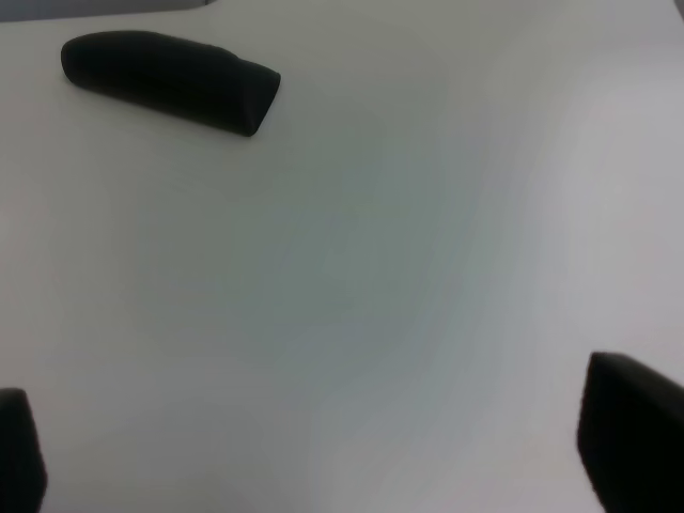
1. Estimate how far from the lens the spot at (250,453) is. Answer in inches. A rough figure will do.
approximately 15in
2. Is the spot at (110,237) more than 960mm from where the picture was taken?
no
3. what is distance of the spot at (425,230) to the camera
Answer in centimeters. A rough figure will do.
approximately 47cm
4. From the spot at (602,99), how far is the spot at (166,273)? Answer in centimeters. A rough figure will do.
approximately 37cm
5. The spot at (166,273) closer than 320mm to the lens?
no
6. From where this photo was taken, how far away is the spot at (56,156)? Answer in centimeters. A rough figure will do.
approximately 52cm
